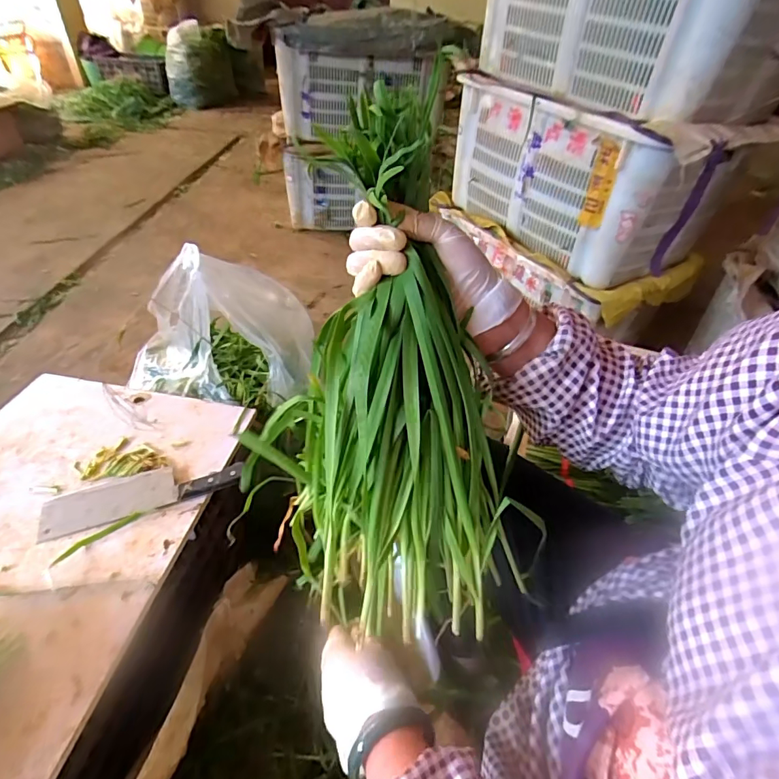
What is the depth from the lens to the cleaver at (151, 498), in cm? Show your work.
Edges: (38, 522), (242, 464)
Actual size parallel to the image plane ≈ 30.1 cm
Size in pixels = sqrt((242 - 38)^2 + (522 - 464)^2) = 212 px
Focal length ≈ 460 px
Distance = focal length * actual size / size in pixels = 460 * 30.1 / 212 = 65.3 cm
